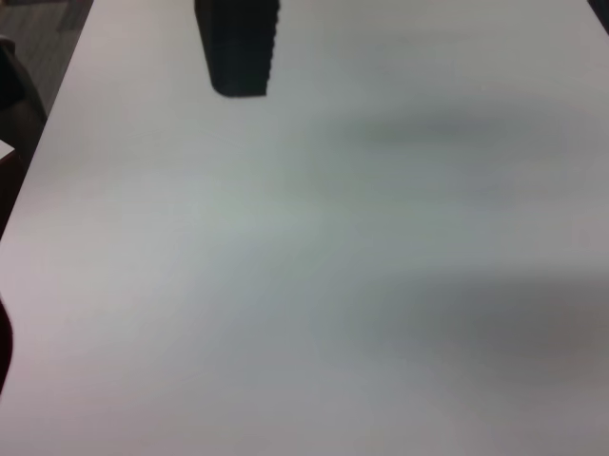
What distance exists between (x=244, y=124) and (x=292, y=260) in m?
0.104

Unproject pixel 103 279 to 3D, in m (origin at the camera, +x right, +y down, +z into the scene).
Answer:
(-0.095, 0.022, 0.267)

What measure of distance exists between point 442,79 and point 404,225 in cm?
11.9

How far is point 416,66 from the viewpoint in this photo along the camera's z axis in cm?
35.9

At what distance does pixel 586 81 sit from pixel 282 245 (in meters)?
0.209

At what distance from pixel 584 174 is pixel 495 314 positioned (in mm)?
100

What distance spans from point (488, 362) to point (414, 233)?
7.1cm

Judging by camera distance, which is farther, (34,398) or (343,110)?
(343,110)

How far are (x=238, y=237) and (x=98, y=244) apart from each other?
0.222 ft

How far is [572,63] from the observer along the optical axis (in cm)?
35.1

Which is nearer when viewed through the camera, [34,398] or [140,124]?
[34,398]

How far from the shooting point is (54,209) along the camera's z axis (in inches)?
11.71

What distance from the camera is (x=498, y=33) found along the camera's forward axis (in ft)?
1.232

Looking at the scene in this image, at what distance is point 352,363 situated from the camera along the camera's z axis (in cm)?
23.3

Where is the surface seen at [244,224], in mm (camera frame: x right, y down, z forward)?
(-33, -3, 284)

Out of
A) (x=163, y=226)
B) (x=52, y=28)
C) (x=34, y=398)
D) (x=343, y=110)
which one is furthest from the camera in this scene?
(x=52, y=28)

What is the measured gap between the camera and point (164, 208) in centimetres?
29.4

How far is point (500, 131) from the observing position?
316 millimetres

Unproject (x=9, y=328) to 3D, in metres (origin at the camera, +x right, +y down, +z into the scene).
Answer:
(-0.131, 0.042, 0.253)

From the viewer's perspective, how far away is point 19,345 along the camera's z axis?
247 mm

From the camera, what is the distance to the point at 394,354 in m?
0.234

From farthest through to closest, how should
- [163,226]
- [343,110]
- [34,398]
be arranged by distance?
[343,110], [163,226], [34,398]

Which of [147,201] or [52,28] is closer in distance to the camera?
[147,201]
